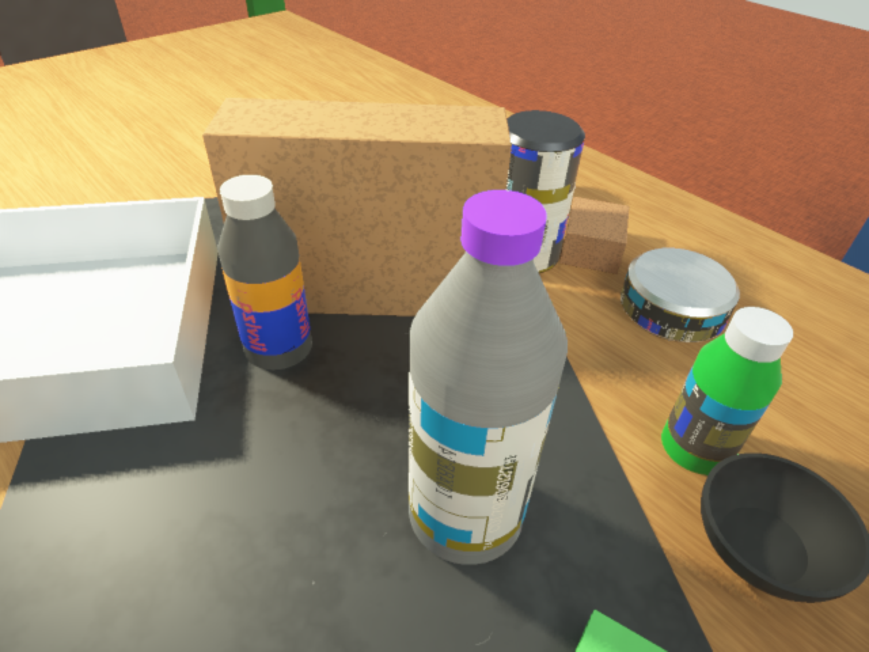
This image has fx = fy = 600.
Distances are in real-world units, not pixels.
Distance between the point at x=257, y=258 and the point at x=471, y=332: 19.0cm
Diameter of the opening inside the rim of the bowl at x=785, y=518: 7.8cm
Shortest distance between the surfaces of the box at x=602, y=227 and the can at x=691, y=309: 1.5cm
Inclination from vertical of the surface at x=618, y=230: 90 degrees
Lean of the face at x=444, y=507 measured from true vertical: 0 degrees
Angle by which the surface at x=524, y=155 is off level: 89 degrees
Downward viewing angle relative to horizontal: 43 degrees
